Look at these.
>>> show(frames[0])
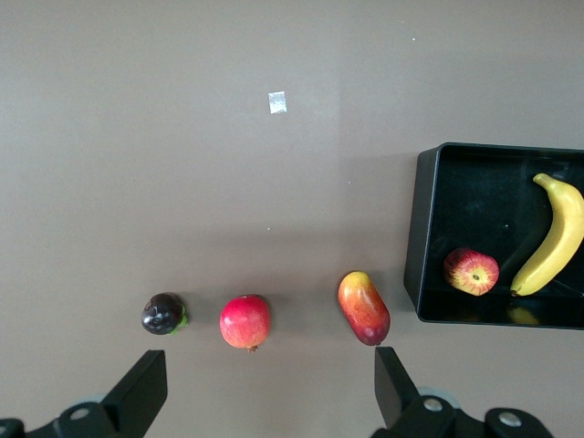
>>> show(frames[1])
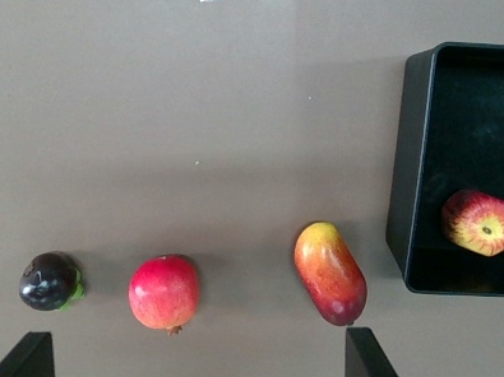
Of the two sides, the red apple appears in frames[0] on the right.
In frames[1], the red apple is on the right.
